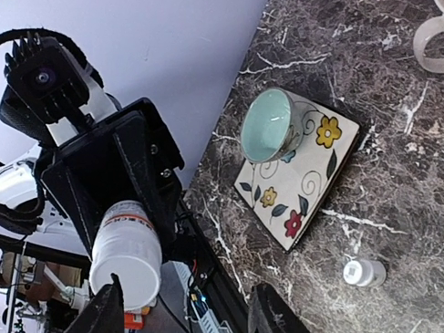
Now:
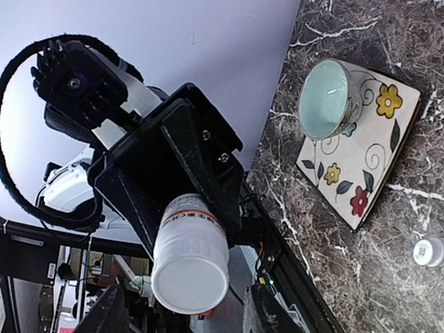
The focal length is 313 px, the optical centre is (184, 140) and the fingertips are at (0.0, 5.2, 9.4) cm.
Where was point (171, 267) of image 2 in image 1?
[110, 264]
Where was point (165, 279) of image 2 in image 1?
[103, 275]
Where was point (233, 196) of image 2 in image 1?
[171, 210]
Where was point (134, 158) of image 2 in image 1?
[82, 159]
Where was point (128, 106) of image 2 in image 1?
[86, 108]
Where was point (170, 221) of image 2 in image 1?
[112, 222]
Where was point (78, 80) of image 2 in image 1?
[47, 75]
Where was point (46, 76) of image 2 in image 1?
[19, 65]
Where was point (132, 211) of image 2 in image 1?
[75, 208]
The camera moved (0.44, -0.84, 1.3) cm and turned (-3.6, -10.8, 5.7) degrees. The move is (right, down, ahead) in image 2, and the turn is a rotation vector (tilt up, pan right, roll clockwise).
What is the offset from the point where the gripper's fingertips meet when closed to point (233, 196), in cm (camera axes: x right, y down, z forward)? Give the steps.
In image 1: (171, 210)
Lens distortion: small
Without the rotation = (171, 210) rotated by (3.6, 10.8, -5.7) degrees = (236, 188)
Parallax in y = 188 - 196 = -8 px, too small to triangulate
Depth ~ 17.3 cm
Right of the camera = (x - centre x) * depth / focal length = (233 - 184) * 17.3 / 313 = 2.7 cm
Down from the camera = (y - centre y) * depth / focal length = (196 - 140) * 17.3 / 313 = 3.1 cm
From the fingertips = (right, down, depth) - fingertips = (2.7, 3.1, 17.3) - (0.0, 5.2, 9.4) = (2.7, -2.1, 7.9) cm
Between the fingers? no
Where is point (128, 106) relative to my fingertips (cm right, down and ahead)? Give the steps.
In image 1: (86, 108)
Lens distortion: too large to triangulate
Depth ~ 20.1 cm
Right of the camera = (x - centre x) * depth / focal length = (128 - 184) * 20.1 / 313 = -3.6 cm
Down from the camera = (y - centre y) * depth / focal length = (106 - 140) * 20.1 / 313 = -2.2 cm
From the fingertips = (right, down, depth) - fingertips = (-3.6, -2.2, 20.1) - (0.0, 5.2, 9.4) = (-3.6, -7.4, 10.7) cm
Between the fingers? no
